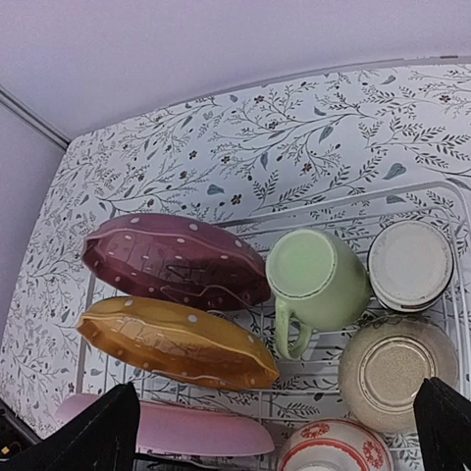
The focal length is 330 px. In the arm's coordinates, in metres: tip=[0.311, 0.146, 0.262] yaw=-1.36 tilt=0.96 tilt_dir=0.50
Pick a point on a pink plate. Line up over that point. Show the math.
Pink plate: pixel (178, 429)
Going straight down, the gripper lands at: (361, 388)
Gap right in the image ~ -0.108 m
Gap up in the image ~ -0.025 m
Image right, in the arm's axes = (cos(yaw), sin(yaw)) = (cos(-1.36), sin(-1.36)) = (0.209, -0.978)
Image up, in the arm's axes = (-sin(yaw), cos(yaw)) = (0.978, 0.209)
Move = gap right * image right + gap up * image up = -0.108 * (0.209, -0.978) + (-0.025) * (0.978, 0.209) = (-0.047, 0.100) m
Target = tip + move = (0.311, 0.146) + (-0.047, 0.100) = (0.264, 0.246) m
Distance to move = sqrt((-0.047)**2 + 0.100**2) = 0.110 m
Already lined up (within 0.02 m)? 0.110 >= 0.02, so no
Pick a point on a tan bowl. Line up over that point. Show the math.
Tan bowl: pixel (387, 360)
Going straight down, the gripper lands at: (361, 388)
Gap right in the image ~ 0.021 m
Gap up in the image ~ 0.019 m
Image right, in the arm's axes = (cos(yaw), sin(yaw)) = (cos(-1.36), sin(-1.36)) = (0.209, -0.978)
Image up, in the arm's axes = (-sin(yaw), cos(yaw)) = (0.978, 0.209)
Move = gap right * image right + gap up * image up = 0.021 * (0.209, -0.978) + 0.019 * (0.978, 0.209) = (0.023, -0.017) m
Target = tip + move = (0.311, 0.146) + (0.023, -0.017) = (0.334, 0.129) m
Distance to move = sqrt(0.023**2 + (-0.017)**2) = 0.029 m
Already lined up (within 0.02 m)? 0.029 >= 0.02, so no
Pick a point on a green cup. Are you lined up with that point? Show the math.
Green cup: pixel (317, 279)
Going straight down, the gripper lands at: (361, 388)
Gap right in the image ~ -0.019 m
Gap up in the image ~ 0.081 m
Image right, in the arm's axes = (cos(yaw), sin(yaw)) = (cos(-1.36), sin(-1.36)) = (0.209, -0.978)
Image up, in the arm's axes = (-sin(yaw), cos(yaw)) = (0.978, 0.209)
Move = gap right * image right + gap up * image up = -0.019 * (0.209, -0.978) + 0.081 * (0.978, 0.209) = (0.075, 0.036) m
Target = tip + move = (0.311, 0.146) + (0.075, 0.036) = (0.386, 0.182) m
Distance to move = sqrt(0.075**2 + 0.036**2) = 0.083 m
Lined up (within 0.02 m)? 0.083 >= 0.02, so no
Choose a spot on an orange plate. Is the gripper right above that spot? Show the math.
Orange plate: pixel (219, 363)
Going straight down, the gripper lands at: (361, 388)
Gap right in the image ~ -0.134 m
Gap up in the image ~ 0.029 m
Image right, in the arm's axes = (cos(yaw), sin(yaw)) = (cos(-1.36), sin(-1.36)) = (0.209, -0.978)
Image up, in the arm's axes = (-sin(yaw), cos(yaw)) = (0.978, 0.209)
Move = gap right * image right + gap up * image up = -0.134 * (0.209, -0.978) + 0.029 * (0.978, 0.209) = (0.000, 0.137) m
Target = tip + move = (0.311, 0.146) + (0.000, 0.137) = (0.311, 0.283) m
Distance to move = sqrt(0.000**2 + 0.137**2) = 0.137 m
Lined up (within 0.02 m)? 0.137 >= 0.02, so no
